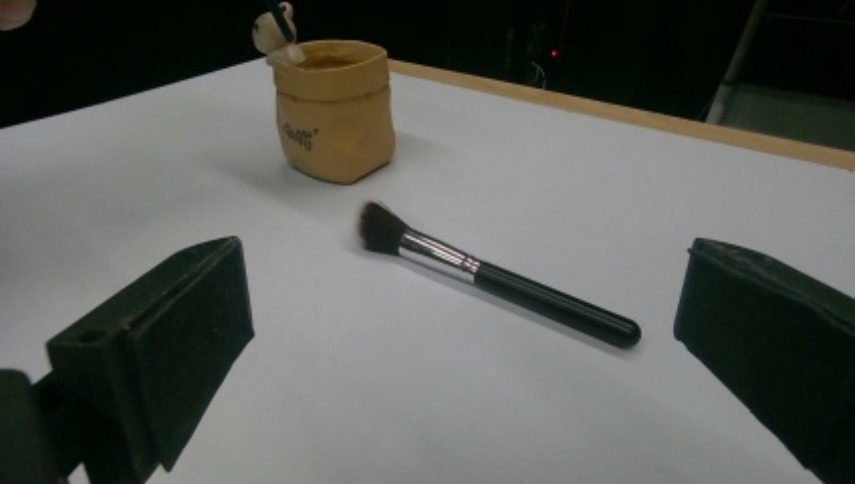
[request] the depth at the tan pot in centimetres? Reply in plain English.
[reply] Roughly 26.9 cm from the viewpoint.
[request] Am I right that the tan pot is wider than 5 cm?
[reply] Yes
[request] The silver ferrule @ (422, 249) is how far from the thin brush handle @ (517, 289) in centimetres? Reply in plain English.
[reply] 5.3 cm
